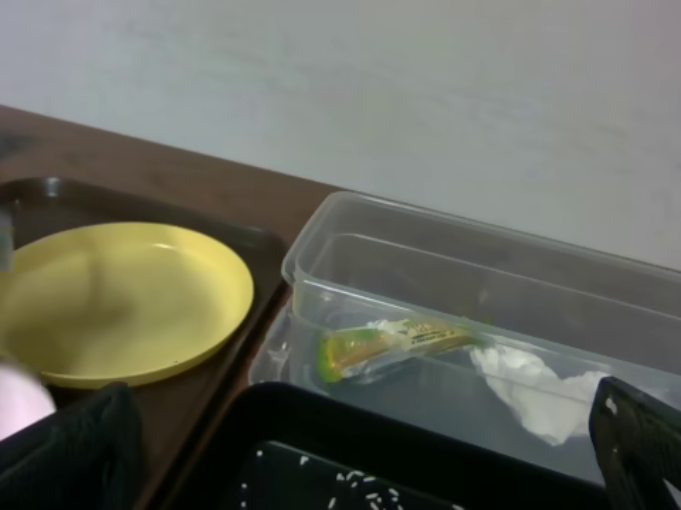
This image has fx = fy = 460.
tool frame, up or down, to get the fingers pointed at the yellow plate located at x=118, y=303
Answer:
Down.
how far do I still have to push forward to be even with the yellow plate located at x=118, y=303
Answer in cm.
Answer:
22.5 centimeters.
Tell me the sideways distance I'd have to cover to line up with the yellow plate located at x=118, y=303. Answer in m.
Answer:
0.180 meters left.
